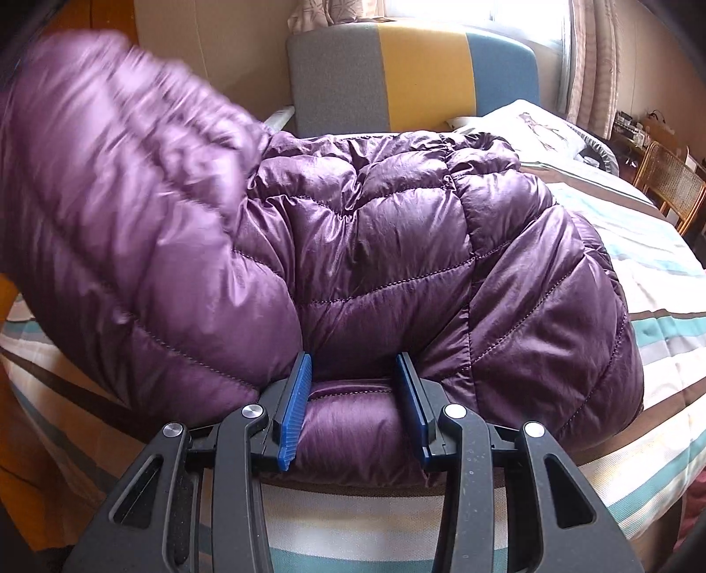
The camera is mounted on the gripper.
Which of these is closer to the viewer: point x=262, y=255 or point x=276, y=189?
point x=262, y=255
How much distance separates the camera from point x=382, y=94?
roughly 82.9 centimetres
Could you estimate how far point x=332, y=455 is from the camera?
roughly 8.8 centimetres
